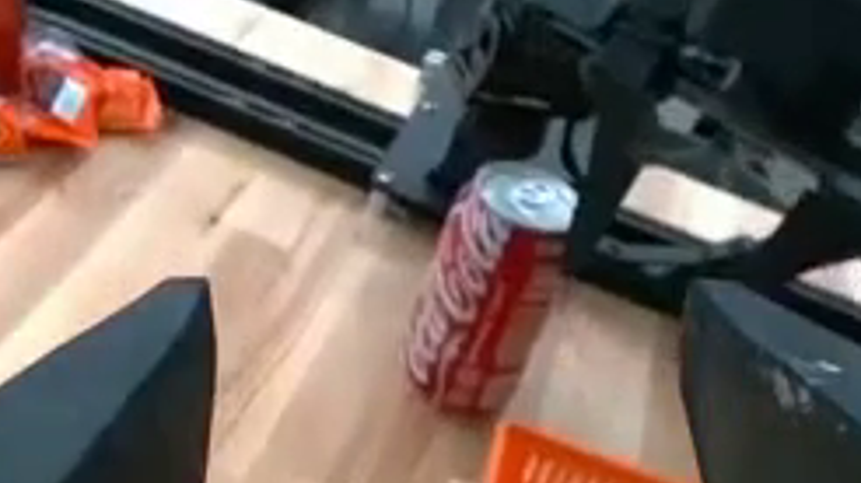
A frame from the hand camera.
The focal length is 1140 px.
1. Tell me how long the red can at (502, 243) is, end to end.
13.4 cm
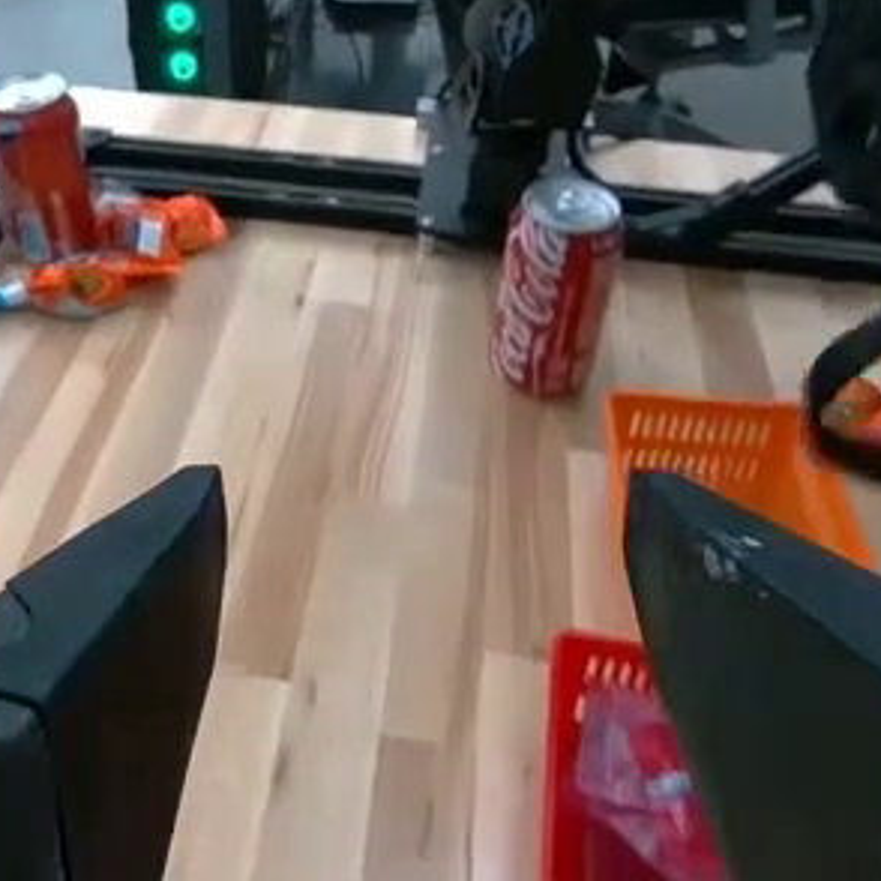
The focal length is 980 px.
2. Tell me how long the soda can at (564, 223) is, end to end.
13.2 cm
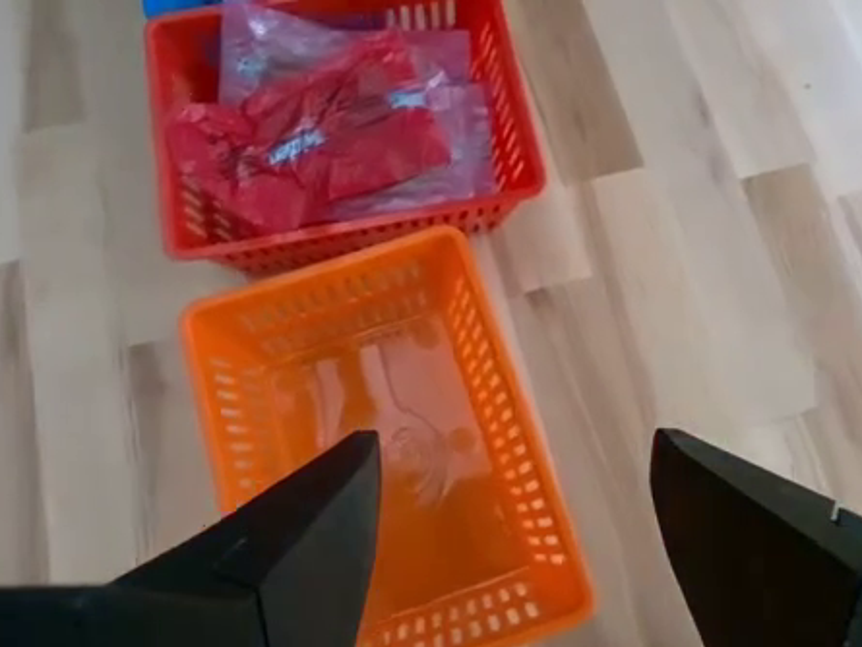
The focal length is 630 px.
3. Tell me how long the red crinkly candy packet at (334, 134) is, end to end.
10.3 cm
